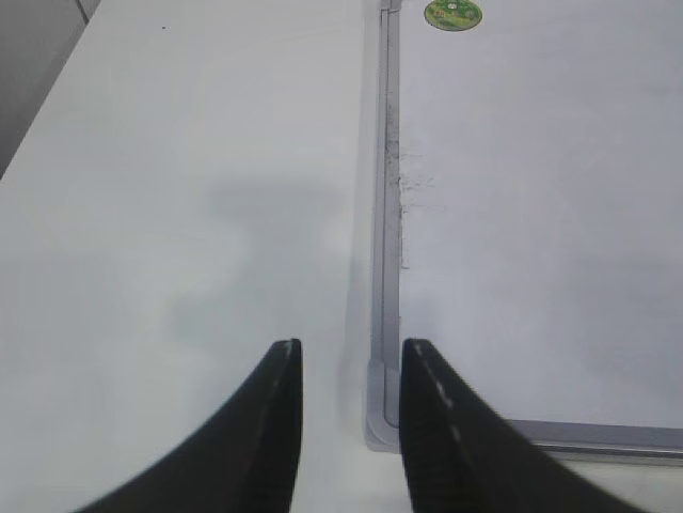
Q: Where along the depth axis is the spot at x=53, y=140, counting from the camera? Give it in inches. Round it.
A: about 18 inches
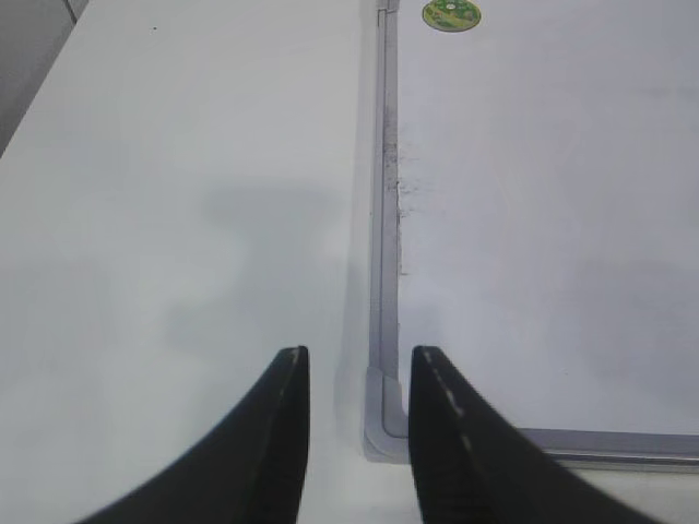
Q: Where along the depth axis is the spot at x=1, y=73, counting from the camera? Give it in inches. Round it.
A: about 21 inches
